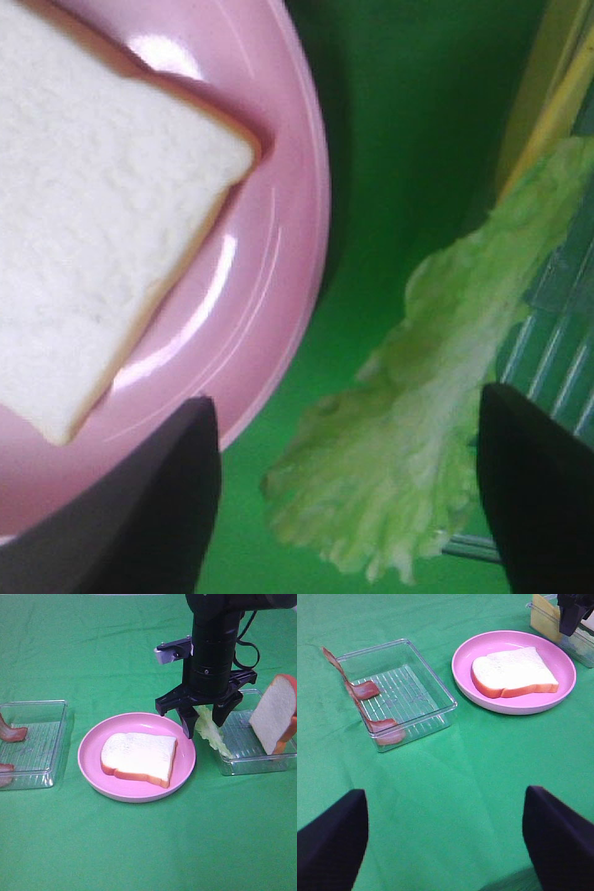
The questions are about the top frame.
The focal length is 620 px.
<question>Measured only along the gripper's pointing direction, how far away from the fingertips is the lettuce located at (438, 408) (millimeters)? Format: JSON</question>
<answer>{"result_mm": 24}</answer>
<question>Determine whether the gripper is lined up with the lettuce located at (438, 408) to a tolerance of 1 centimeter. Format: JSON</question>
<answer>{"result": false}</answer>
